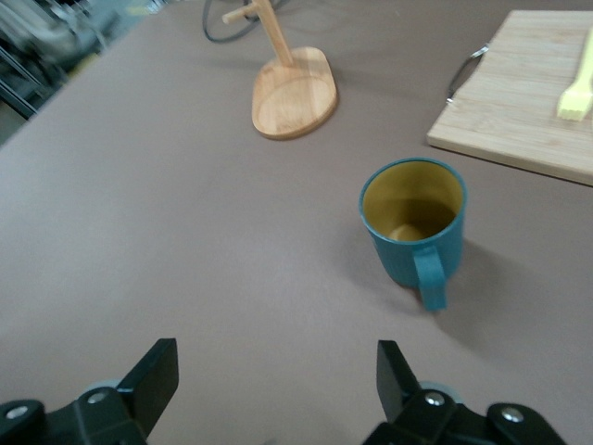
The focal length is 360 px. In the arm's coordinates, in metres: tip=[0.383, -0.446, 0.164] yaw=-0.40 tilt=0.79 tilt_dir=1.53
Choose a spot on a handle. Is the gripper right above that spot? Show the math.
Handle: pixel (427, 260)
Going straight down, the gripper lands at: (361, 418)
Error right in the picture: about 0.079 m
Error up in the picture: about 0.088 m
Picture right, in the arm's axes = (cos(yaw), sin(yaw)) = (cos(-0.40), sin(-0.40)) = (0.921, -0.389)
Picture up, in the arm's axes = (-sin(yaw), cos(yaw)) = (0.389, 0.921)
Move = error right * picture right + error up * picture up = 0.079 * (0.921, -0.389) + 0.088 * (0.389, 0.921) = (0.107, 0.050) m
Goal = tip + move = (0.383, -0.446) + (0.107, 0.050) = (0.490, -0.396) m
Length of the move = sqrt(0.107^2 + 0.050^2) = 0.118 m
Lined up (within 0.02 m)? 0.118 >= 0.02, so no
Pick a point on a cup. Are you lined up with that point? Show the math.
Cup: pixel (412, 201)
Going straight down, the gripper lands at: (361, 418)
Error right in the picture: about 0.081 m
Error up in the picture: about 0.172 m
Picture right, in the arm's axes = (cos(yaw), sin(yaw)) = (cos(-0.40), sin(-0.40)) = (0.921, -0.389)
Picture up, in the arm's axes = (-sin(yaw), cos(yaw)) = (0.389, 0.921)
Move = error right * picture right + error up * picture up = 0.081 * (0.921, -0.389) + 0.172 * (0.389, 0.921) = (0.142, 0.127) m
Goal = tip + move = (0.383, -0.446) + (0.142, 0.127) = (0.525, -0.319) m
Length of the move = sqrt(0.142^2 + 0.127^2) = 0.191 m
Lined up (within 0.02 m)? 0.191 >= 0.02, so no
